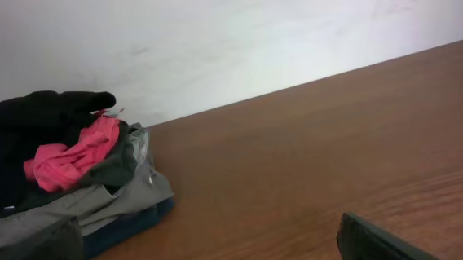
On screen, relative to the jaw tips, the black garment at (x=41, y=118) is higher.
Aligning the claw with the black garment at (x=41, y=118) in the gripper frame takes 22 cm left and 6 cm down.
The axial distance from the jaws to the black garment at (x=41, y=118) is 25 cm.
